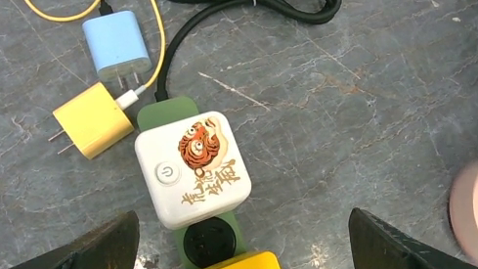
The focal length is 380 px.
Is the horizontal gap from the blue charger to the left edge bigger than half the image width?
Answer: no
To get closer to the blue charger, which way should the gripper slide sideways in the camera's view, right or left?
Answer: left
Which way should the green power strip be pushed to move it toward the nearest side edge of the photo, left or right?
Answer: left
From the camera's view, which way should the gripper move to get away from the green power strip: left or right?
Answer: right
